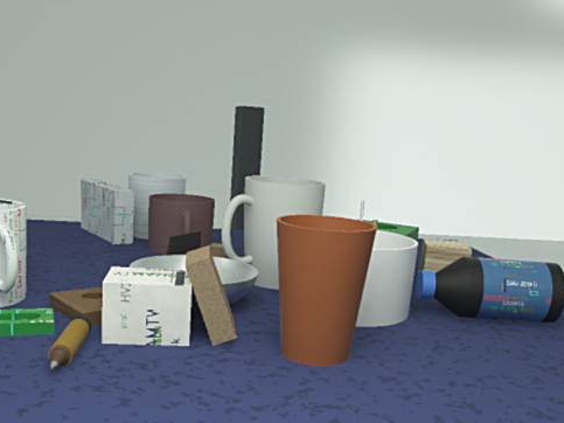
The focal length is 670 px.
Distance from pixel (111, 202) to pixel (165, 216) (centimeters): 10.3
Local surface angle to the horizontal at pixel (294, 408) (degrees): 0
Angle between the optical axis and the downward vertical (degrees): 82
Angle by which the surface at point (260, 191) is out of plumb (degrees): 0
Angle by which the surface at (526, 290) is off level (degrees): 75
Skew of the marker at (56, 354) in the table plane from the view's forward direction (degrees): 5
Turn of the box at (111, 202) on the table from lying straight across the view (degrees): 55
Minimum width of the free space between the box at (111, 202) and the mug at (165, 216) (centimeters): 2.8
